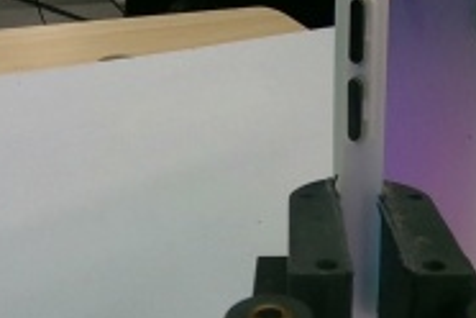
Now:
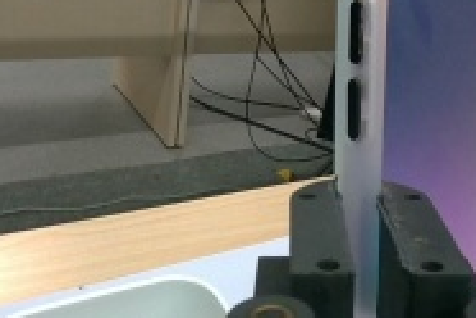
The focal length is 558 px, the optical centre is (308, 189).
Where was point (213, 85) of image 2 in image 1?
out of view
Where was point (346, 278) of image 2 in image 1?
on the gripper
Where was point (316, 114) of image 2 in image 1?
out of view
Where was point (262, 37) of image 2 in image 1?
out of view
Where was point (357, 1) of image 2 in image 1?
moved
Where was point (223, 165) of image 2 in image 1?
hidden
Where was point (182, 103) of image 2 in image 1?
out of view
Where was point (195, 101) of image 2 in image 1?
out of view
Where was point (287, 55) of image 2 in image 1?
out of view
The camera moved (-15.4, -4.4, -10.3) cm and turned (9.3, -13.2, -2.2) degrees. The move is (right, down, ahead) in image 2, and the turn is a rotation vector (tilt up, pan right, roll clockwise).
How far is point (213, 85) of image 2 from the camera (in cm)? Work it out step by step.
Match in image 1: out of view, so can't triangulate
Estimated depth: about 186.0 cm
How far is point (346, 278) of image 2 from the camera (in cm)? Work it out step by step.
Match in image 1: it moves with the camera, so can't triangulate
Estimated depth: about 8.1 cm
